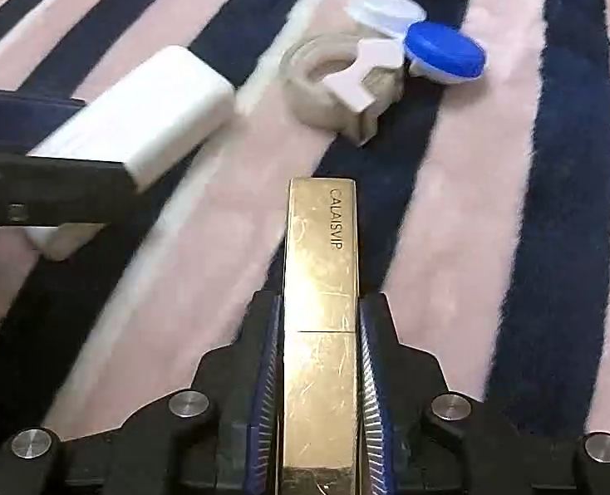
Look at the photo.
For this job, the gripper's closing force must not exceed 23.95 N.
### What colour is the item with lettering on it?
The item with lettering is gold.

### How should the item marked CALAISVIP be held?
Grip it evenly by its flat sides, gently enough not to scratch its shiny surface.

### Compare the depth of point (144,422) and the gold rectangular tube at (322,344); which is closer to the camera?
Point (144,422)

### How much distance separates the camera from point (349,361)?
115 mm

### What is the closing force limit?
23.95 N

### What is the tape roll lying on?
The tape roll is lying on a striped, fuzzy cloth.

